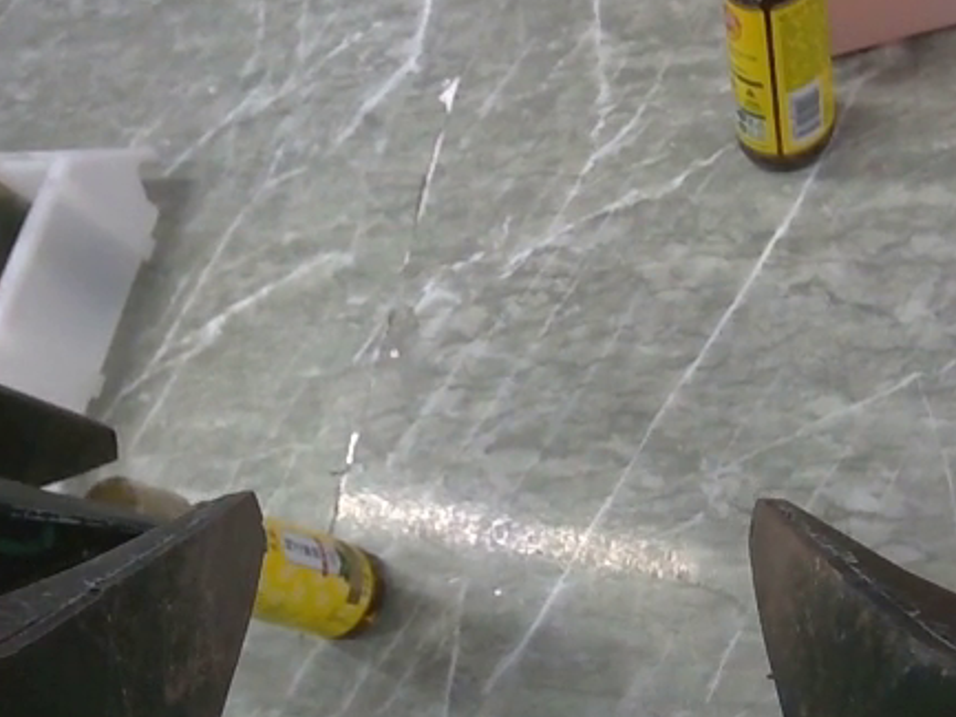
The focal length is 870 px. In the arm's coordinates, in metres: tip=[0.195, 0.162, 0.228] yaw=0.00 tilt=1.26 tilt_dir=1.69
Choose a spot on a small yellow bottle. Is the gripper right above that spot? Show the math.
Small yellow bottle: pixel (321, 585)
Going straight down, the gripper lands at: (711, 650)
Gap right in the picture ≈ -0.147 m
Gap up in the picture ≈ 0.025 m
Picture right, in the arm's axes = (cos(yaw), sin(yaw)) = (cos(0.00), sin(0.00)) = (1.000, 0.000)
Picture up, in the arm's axes = (-sin(yaw), cos(yaw)) = (0.000, 1.000)
Move = gap right * picture right + gap up * picture up = -0.147 * (1.000, 0.000) + 0.025 * (0.000, 1.000) = (-0.147, 0.025) m
New position = tip + move = (0.195, 0.162) + (-0.147, 0.025) = (0.048, 0.187) m
Distance to move = sqrt((-0.147)^2 + 0.025^2) = 0.149 m
Lined up (within 0.02 m)? 0.149 >= 0.02, so no
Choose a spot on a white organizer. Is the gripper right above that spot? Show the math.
White organizer: pixel (40, 340)
Going straight down, the gripper lands at: (711, 650)
Gap right in the picture ≈ -0.336 m
Gap up in the picture ≈ 0.165 m
Picture right, in the arm's axes = (cos(yaw), sin(yaw)) = (cos(0.00), sin(0.00)) = (1.000, 0.000)
Picture up, in the arm's axes = (-sin(yaw), cos(yaw)) = (0.000, 1.000)
Move = gap right * picture right + gap up * picture up = -0.336 * (1.000, 0.000) + 0.165 * (0.000, 1.000) = (-0.336, 0.165) m
New position = tip + move = (0.195, 0.162) + (-0.336, 0.165) = (-0.141, 0.327) m
Distance to move = sqrt((-0.336)^2 + 0.165^2) = 0.374 m
Lined up (within 0.02 m)? 0.374 >= 0.02, so no
